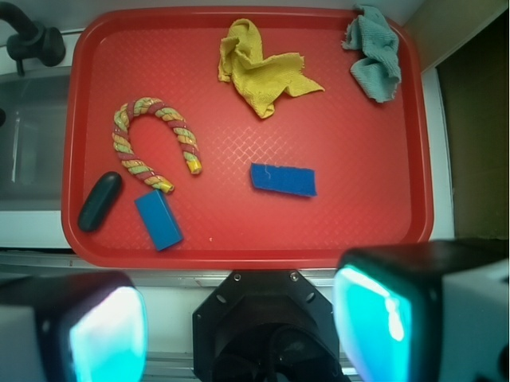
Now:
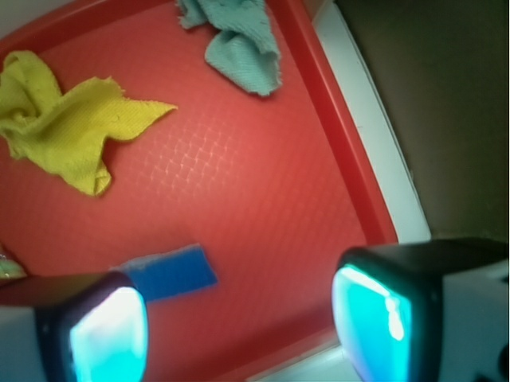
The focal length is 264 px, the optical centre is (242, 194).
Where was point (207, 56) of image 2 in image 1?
[352, 68]
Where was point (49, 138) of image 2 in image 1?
[252, 75]
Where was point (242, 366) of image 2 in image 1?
[305, 261]
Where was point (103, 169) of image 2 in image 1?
[272, 105]
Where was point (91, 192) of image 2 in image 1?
[261, 115]
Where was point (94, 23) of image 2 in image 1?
[294, 24]
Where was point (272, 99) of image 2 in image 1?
[381, 108]
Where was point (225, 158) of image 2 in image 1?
[342, 130]
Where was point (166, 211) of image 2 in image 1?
[295, 145]
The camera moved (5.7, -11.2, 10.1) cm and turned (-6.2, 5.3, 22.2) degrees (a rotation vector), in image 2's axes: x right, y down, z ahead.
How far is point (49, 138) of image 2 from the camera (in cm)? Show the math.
Match in image 1: (252, 75)
Lens distortion: too large to triangulate
Depth by eye ≈ 16.5 cm
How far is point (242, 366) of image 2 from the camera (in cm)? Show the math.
Match in image 1: (305, 261)
Lens distortion: too large to triangulate
Depth by eye ≈ 18.9 cm
